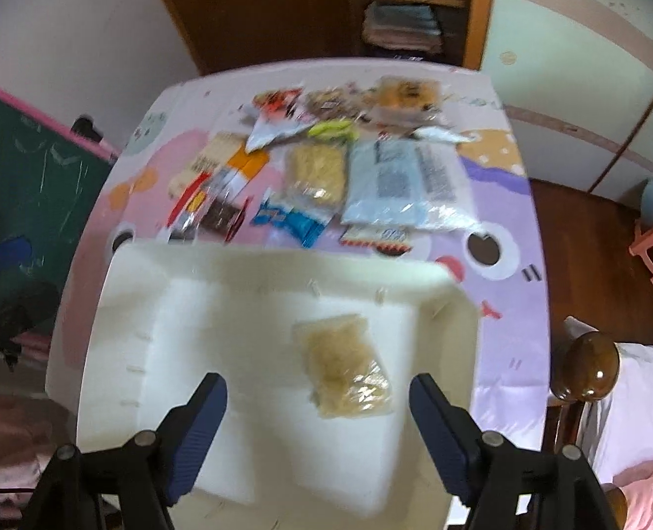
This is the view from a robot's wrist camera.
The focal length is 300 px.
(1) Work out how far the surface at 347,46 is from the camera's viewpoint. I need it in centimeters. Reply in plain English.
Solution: 118.6 cm from the camera.
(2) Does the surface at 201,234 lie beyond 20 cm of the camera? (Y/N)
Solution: Y
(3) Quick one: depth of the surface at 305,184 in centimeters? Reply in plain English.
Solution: About 30.5 cm from the camera.
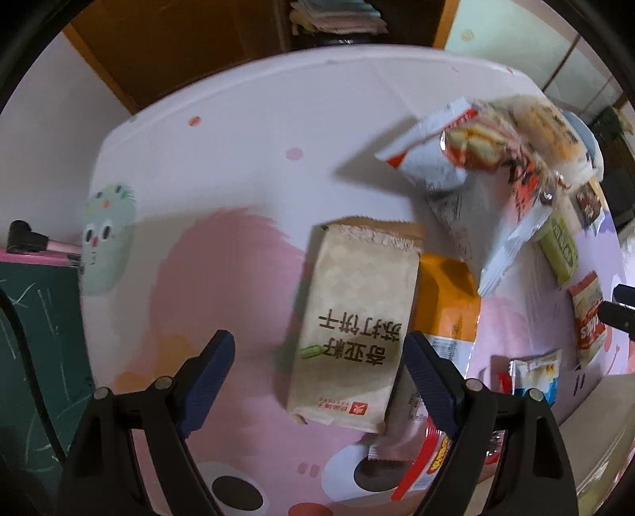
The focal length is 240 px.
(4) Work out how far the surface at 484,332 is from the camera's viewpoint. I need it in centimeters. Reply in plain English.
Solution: 13.1 cm from the camera.
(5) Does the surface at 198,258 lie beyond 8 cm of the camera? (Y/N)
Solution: Y
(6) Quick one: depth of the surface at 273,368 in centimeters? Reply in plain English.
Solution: About 13.6 cm from the camera.
